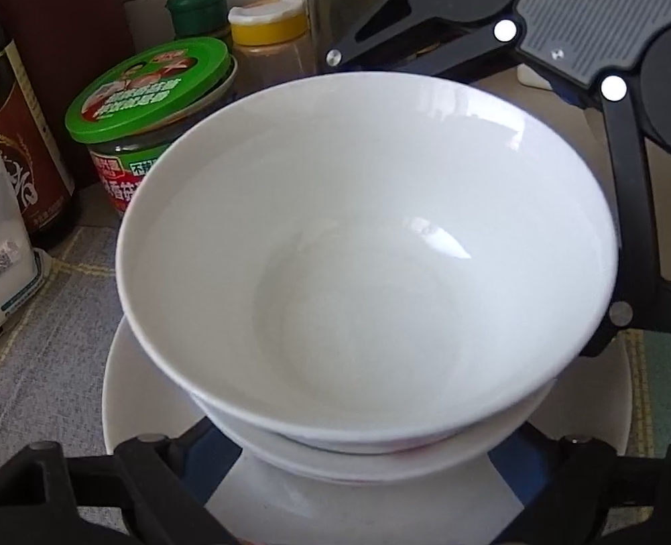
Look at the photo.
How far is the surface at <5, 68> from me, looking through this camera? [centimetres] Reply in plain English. Seen from the camera, the surface at <5, 68> lies at a depth of 21.7 centimetres.
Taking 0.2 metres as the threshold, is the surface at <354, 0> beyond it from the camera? yes
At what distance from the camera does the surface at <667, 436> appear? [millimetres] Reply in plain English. The estimated depth of the surface at <667, 436> from the camera is 169 millimetres.
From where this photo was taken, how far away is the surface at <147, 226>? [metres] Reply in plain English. Seen from the camera, the surface at <147, 226> lies at a depth of 0.113 metres.
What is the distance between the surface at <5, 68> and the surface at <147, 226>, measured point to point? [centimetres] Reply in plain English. Taking depth into account, the surface at <5, 68> and the surface at <147, 226> are 20.3 centimetres apart.
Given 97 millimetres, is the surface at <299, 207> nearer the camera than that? no
